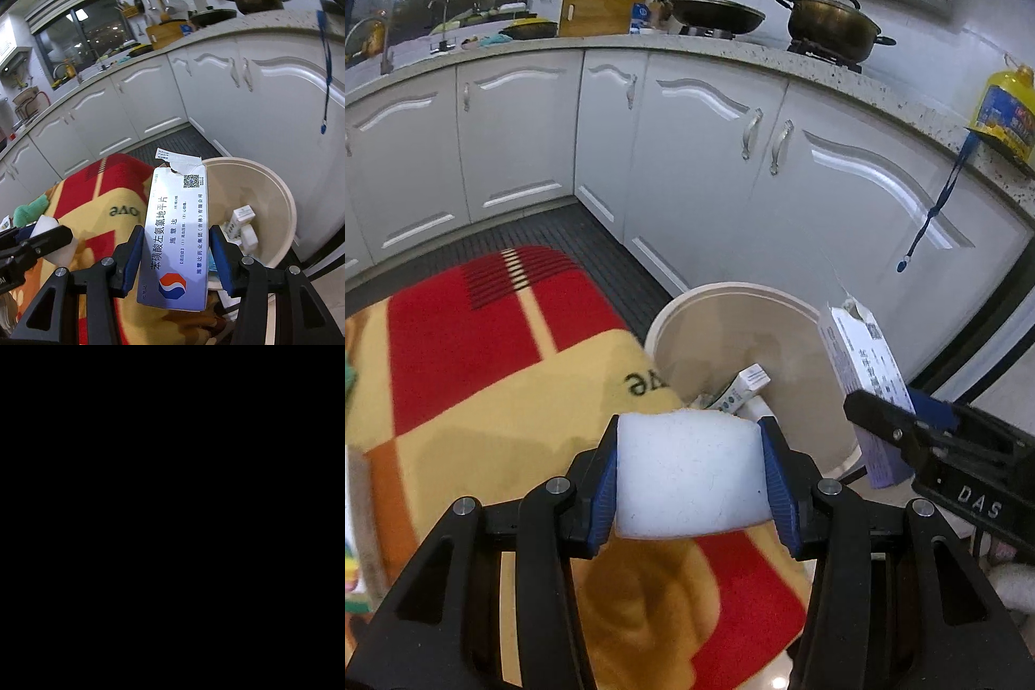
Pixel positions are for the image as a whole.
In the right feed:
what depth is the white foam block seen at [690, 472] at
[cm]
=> Around 9.5 cm.
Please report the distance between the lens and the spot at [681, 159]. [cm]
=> Around 68.2 cm.
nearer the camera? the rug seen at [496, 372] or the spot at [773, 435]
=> The spot at [773, 435].
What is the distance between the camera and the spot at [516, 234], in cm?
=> Around 110.5 cm.
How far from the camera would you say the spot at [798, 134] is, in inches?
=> Around 17.4 in.
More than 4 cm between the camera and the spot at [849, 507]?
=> Yep.
